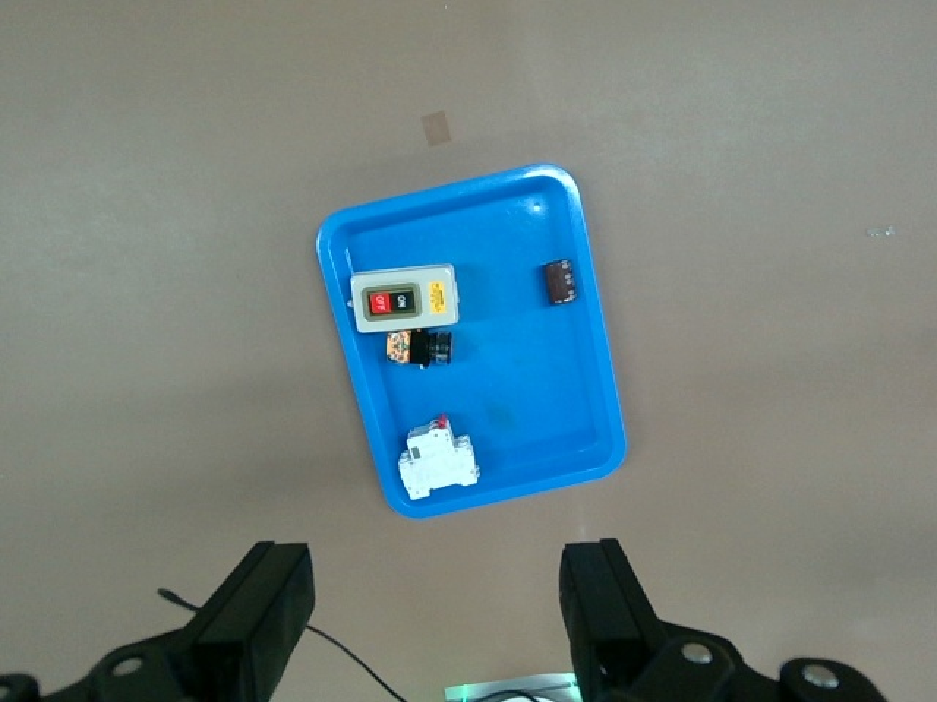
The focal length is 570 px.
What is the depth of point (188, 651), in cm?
13.6
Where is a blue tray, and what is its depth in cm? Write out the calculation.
Pixel: (514, 410)
Edge pixels: (440, 187), (510, 498)
Size in the image = sqrt((510 - 440)^2 + (498 - 187)^2) = 319 px
Real size ≈ 33.1 cm
Depth = focal length * real size / size in the image = 570 * 33.1 / 319 = 59.1 cm
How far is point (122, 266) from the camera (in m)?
0.585
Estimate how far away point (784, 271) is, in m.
0.602
